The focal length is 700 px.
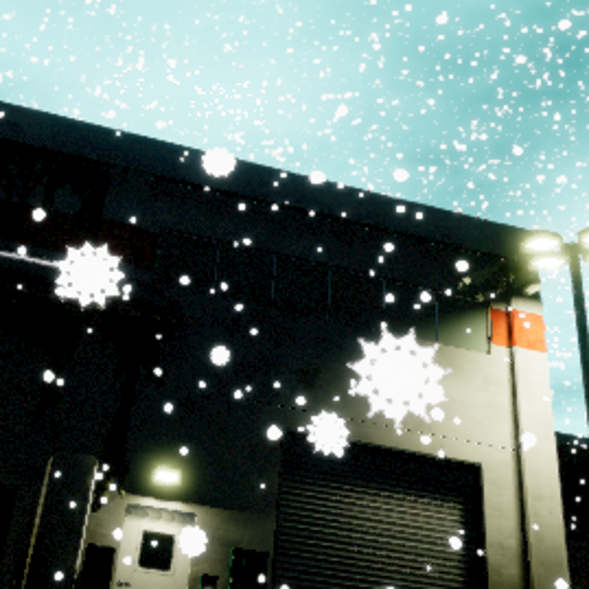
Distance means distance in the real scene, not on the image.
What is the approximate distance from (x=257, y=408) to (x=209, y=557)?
322 cm

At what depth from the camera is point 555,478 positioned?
61.3 feet

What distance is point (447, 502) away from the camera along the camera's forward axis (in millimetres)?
18023

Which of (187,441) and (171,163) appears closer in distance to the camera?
(187,441)

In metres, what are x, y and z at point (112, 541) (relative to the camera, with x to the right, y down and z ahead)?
(-3.78, 4.89, 14.64)

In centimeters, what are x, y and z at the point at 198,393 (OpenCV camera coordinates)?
(-228, 213, 1615)

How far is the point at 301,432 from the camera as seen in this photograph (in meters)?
16.8

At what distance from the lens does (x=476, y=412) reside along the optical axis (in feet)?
61.3

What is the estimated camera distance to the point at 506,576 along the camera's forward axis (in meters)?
17.7

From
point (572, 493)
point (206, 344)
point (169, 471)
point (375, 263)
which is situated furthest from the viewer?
point (572, 493)

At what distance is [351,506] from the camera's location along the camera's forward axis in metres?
17.1

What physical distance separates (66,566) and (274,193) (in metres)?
9.67

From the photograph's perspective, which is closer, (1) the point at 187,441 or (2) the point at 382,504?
(1) the point at 187,441

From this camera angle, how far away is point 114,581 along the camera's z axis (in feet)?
47.7

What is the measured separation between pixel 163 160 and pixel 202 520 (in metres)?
8.32

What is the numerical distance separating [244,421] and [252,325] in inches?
88.1

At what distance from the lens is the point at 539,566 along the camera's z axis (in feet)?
58.6

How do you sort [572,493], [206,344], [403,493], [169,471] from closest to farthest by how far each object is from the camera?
[169,471]
[206,344]
[403,493]
[572,493]

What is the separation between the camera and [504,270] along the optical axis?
2029 cm

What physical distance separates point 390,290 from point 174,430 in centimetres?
681

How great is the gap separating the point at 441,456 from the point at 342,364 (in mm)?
2908

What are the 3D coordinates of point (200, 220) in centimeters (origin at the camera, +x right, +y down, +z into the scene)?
(-244, -193, 1736)

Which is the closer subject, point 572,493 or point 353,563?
point 353,563
